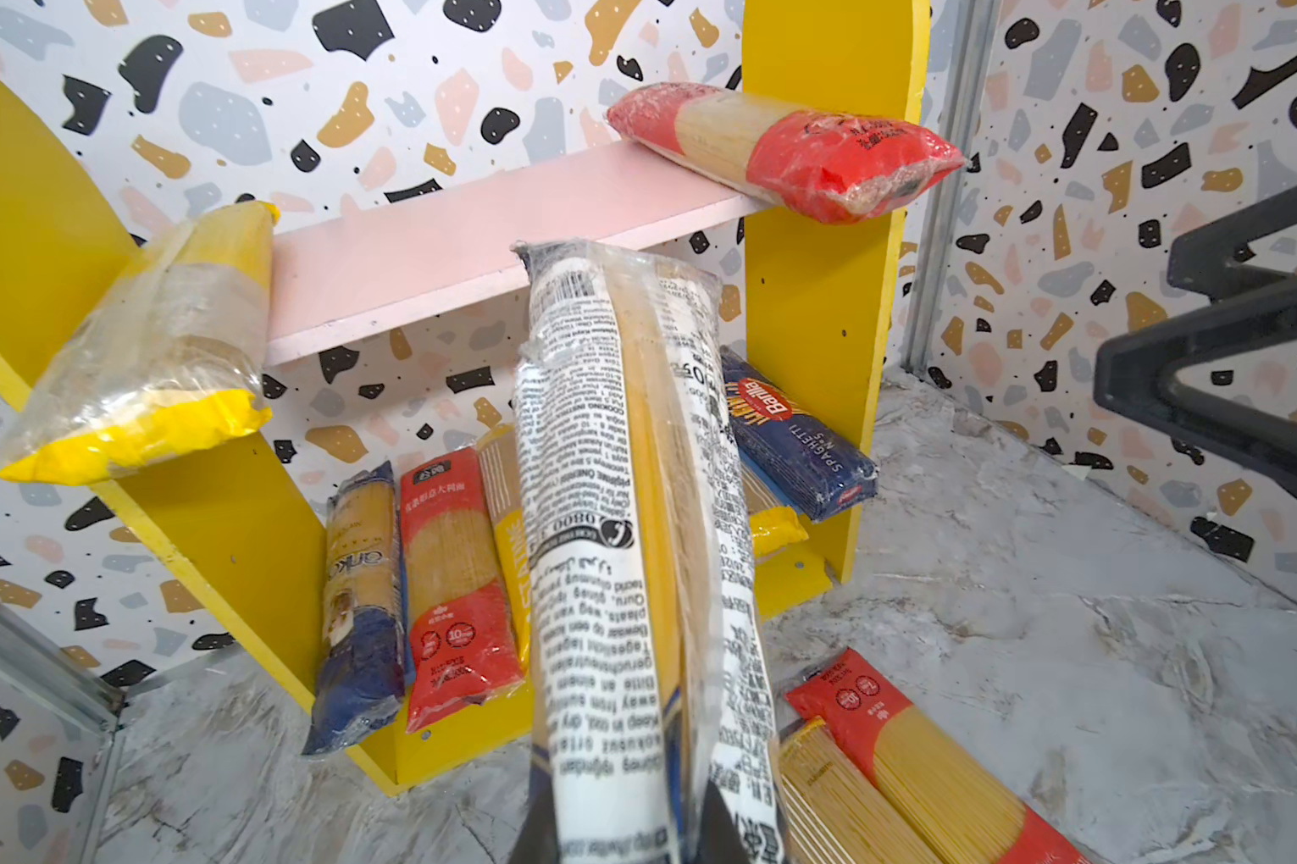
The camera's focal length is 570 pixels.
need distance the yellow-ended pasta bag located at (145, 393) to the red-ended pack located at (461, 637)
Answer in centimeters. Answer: 25.6
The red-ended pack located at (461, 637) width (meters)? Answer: 0.078
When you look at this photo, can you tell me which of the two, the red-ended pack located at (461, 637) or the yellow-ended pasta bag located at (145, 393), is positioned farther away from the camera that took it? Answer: red-ended pack
